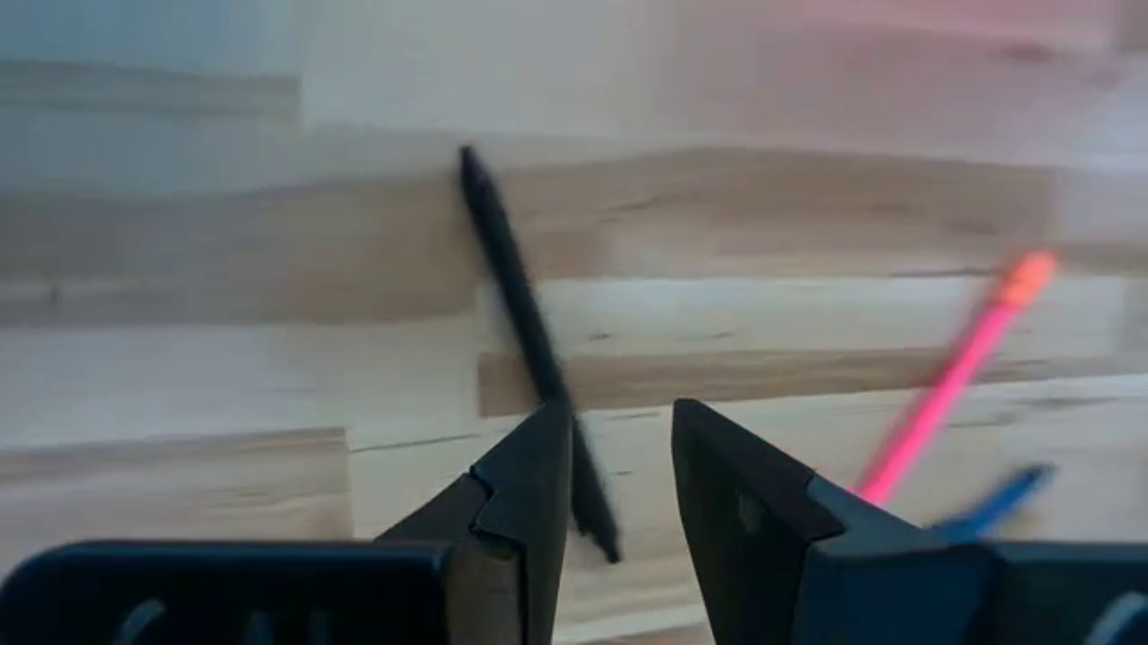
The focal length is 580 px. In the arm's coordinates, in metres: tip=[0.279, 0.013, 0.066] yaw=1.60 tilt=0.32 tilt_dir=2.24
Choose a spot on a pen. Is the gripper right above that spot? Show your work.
Pen: at (535, 350)
Spot straight below the gripper: (546, 350)
Gap right in the picture ≈ -0.003 m
Gap up in the picture ≈ 0.000 m
Picture right, in the arm's axes = (cos(yaw), sin(yaw)) = (cos(1.60), sin(1.60)) = (-0.029, 1.000)
Picture up, in the arm's axes = (-sin(yaw), cos(yaw)) = (-1.000, -0.029)
Move = gap right × picture right + gap up × picture up = -0.003 × (-0.029, 1.000) + 0.000 × (-1.000, -0.029) = (0.000, -0.003) m
Target = tip + move = (0.279, 0.013) + (0.000, -0.003) = (0.279, 0.010) m
Length of the move = √(0.000² + (-0.003)²) = 0.003 m
Lined up (within 0.02 m)? 0.003 < 0.02, so yes
